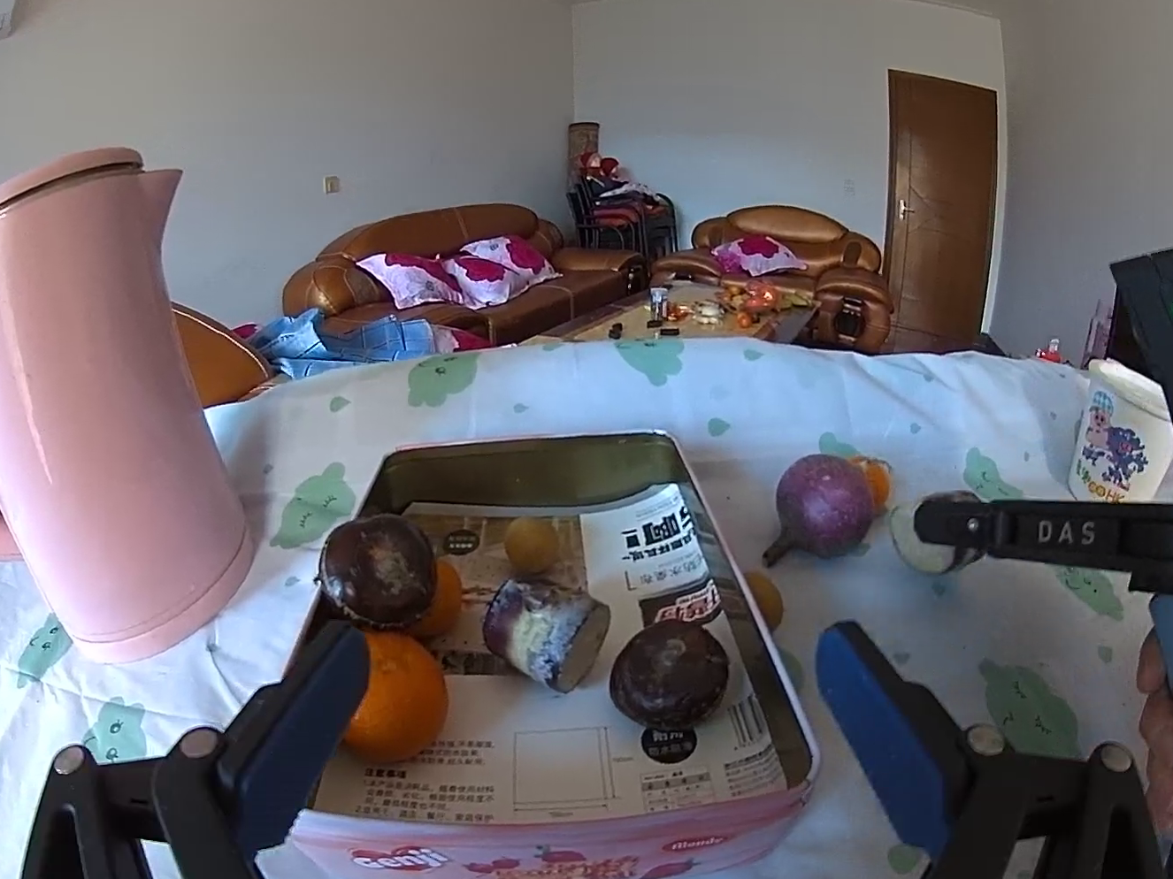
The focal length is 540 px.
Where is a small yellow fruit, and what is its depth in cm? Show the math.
Pixel: (529, 544)
Opposite edges: (503, 545), (559, 545)
Span in pixels = 559 - 503 = 56 px
Real span ~ 2.6 cm
Depth = focal length * real span / span in pixels = 540 * 2.6 / 56 = 25.1 cm
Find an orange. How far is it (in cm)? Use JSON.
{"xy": [402, 711], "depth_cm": 14.9}
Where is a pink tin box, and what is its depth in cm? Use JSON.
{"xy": [559, 476], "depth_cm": 28.7}
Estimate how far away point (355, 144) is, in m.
2.325
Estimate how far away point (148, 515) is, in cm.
18.8
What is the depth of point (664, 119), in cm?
369.2
